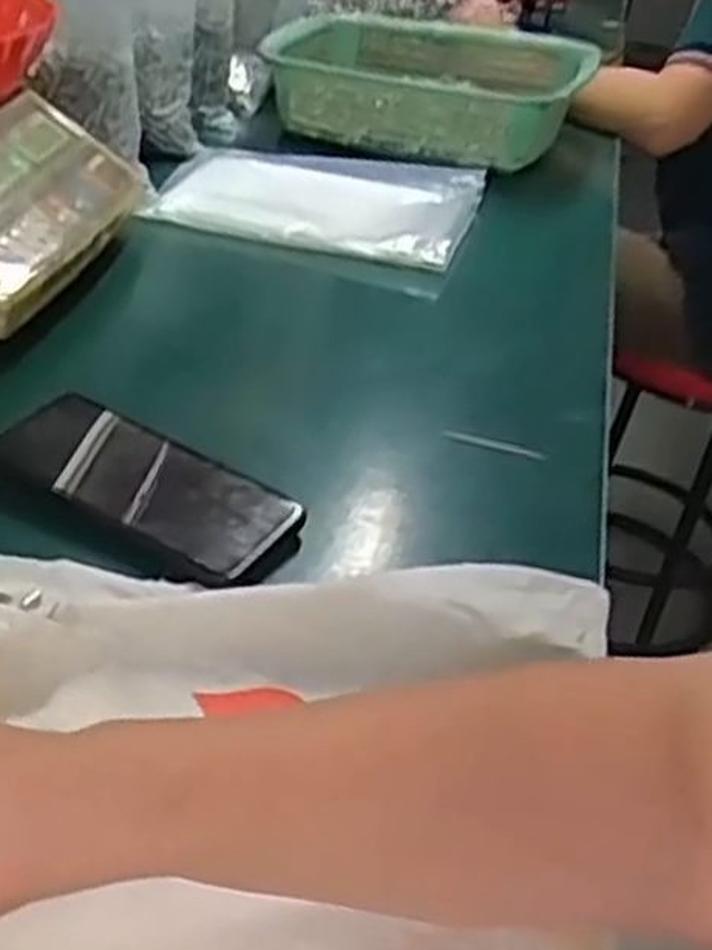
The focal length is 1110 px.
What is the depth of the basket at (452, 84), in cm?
108.9
